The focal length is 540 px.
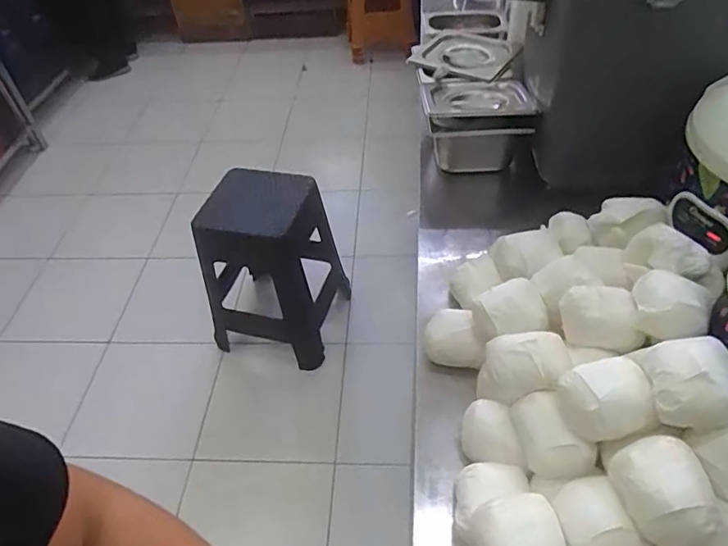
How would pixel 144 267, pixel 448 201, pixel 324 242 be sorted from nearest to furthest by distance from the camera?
pixel 448 201 < pixel 324 242 < pixel 144 267

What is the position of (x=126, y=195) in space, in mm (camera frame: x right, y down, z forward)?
(-971, -317, 2206)

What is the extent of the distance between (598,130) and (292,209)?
0.865 metres

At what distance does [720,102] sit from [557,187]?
0.270m

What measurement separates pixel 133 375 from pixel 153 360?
90 mm

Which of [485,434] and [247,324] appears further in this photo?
[247,324]

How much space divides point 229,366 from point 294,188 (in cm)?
64.6

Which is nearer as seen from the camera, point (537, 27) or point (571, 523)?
point (571, 523)

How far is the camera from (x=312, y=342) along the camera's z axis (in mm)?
1727

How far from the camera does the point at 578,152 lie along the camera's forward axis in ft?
2.689

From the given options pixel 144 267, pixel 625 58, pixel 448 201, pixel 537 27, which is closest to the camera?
pixel 625 58

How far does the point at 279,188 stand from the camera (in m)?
1.503

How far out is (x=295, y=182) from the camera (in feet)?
4.963

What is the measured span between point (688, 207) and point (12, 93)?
7.490 ft

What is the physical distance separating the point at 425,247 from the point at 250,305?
1.224 metres

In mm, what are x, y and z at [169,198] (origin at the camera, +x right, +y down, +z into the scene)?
(-829, -316, 2295)

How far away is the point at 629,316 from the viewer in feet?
1.811

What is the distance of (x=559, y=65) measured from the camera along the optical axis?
2.514 feet

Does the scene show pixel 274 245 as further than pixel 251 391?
No

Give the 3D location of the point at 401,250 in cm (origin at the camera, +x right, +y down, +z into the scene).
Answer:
(14.1, -8.5, 204.2)

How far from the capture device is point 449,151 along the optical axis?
880 mm

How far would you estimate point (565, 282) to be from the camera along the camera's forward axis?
613 millimetres

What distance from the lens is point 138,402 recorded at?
6.176 feet
